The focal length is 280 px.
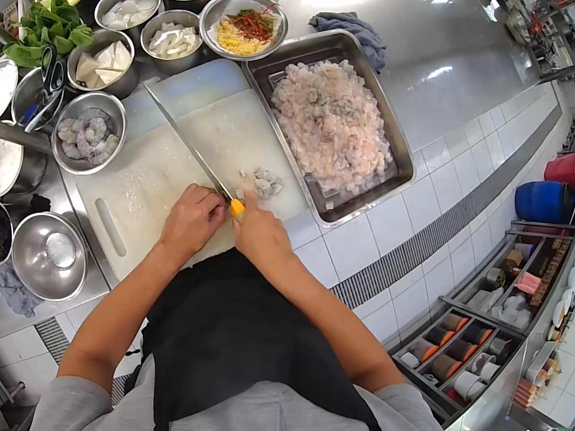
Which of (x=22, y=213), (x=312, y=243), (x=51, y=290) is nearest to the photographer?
(x=51, y=290)

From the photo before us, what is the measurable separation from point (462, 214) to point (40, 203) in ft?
8.597

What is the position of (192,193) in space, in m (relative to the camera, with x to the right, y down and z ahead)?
(-0.151, -0.035, 0.427)

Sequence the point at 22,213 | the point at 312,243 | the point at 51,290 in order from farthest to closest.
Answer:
the point at 312,243 → the point at 22,213 → the point at 51,290

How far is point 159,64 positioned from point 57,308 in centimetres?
58.2

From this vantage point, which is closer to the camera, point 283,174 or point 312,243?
point 283,174

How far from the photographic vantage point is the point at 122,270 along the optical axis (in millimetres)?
445

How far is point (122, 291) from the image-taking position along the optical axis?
33.7 cm

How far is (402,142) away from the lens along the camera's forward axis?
1.990ft

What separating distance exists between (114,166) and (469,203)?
2525mm

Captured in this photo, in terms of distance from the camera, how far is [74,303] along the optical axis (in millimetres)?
457

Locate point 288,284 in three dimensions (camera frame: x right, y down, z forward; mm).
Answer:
(4, 96, 384)

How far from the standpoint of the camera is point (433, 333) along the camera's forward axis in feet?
5.046

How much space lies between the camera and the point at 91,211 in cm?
42.1

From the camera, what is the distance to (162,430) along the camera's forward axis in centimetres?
15.5

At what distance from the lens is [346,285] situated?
1.949 m

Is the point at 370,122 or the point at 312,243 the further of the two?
the point at 312,243

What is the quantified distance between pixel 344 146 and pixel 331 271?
1.203 metres

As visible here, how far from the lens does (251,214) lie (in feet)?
1.425

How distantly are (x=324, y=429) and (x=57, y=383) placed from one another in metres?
0.291

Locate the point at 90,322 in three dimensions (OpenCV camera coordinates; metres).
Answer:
(-0.266, 0.152, 0.292)

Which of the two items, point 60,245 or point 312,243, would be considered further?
point 312,243

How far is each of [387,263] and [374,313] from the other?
0.479 m
